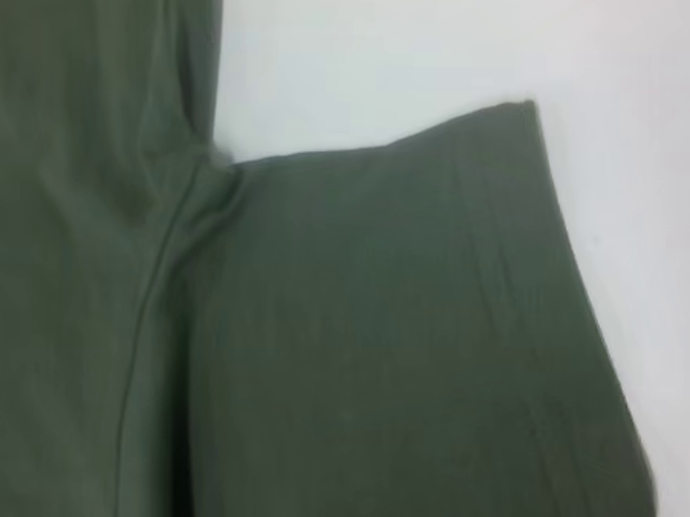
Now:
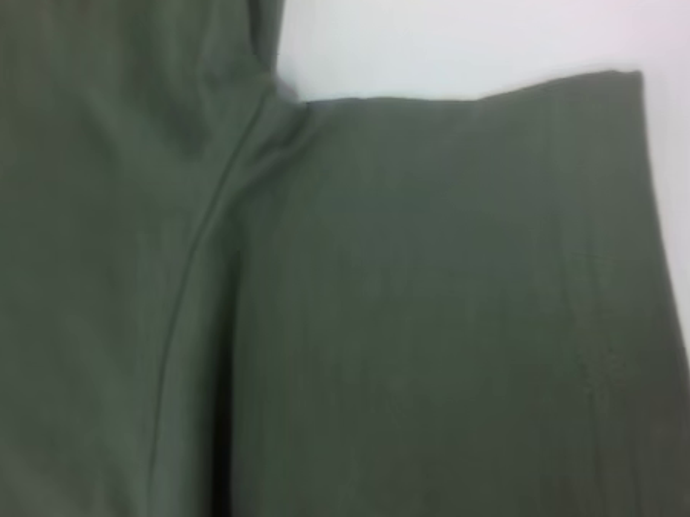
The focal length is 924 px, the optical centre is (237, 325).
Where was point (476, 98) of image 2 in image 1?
[386, 143]
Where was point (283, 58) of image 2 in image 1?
[219, 126]
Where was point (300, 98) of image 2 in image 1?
[233, 161]
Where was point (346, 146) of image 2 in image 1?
[275, 200]
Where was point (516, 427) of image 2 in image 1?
[451, 452]
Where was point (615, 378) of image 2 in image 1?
[538, 396]
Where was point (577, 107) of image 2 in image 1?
[480, 144]
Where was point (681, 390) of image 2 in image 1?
[601, 402]
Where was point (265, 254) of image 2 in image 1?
[208, 310]
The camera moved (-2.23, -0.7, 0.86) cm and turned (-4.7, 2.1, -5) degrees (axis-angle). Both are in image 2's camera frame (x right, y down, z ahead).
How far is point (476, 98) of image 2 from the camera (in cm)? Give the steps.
Match in image 1: (386, 143)
Lens distortion: small
Without the rotation = (386, 143) rotated by (4.7, -2.1, 5) degrees = (373, 77)
Shift in x = 373 - 476 = -103 px
Pixels from centre = 373 - 237 = 136 px
Depth = (focal length * move right - pixels from centre * move ahead) / shift = (924 * (-2.23) - 136 * 0.86) / (-103) = (-2060.52 - 116.96) / (-103) = -2177.48 / (-103) = 21.1 cm
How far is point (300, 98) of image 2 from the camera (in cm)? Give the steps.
Match in image 1: (233, 161)
Lens distortion: small
Without the rotation = (233, 161) rotated by (4.7, -2.1, 5) degrees = (217, 80)
Shift in x = 217 - 300 = -83 px
Pixels from centre = 217 - 237 = -20 px
Depth = (focal length * move right - pixels from centre * move ahead) / shift = (924 * (-2.23) - (-20) * 0.86) / (-83) = (-2060.52 - (-17.2)) / (-83) = -2043.32 / (-83) = 24.6 cm
